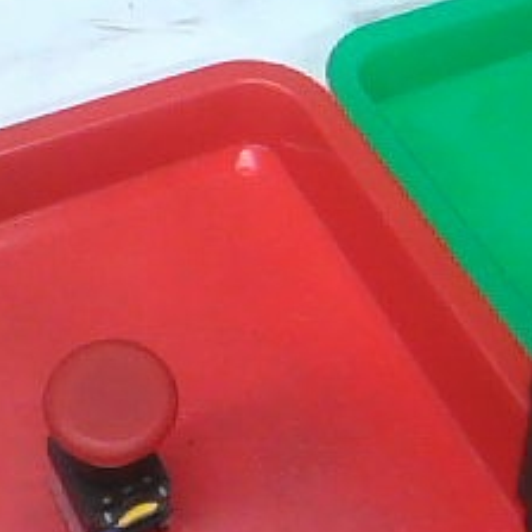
Query: Judging by the image, how wide do you think the red button is?
Result: about 3.7 cm
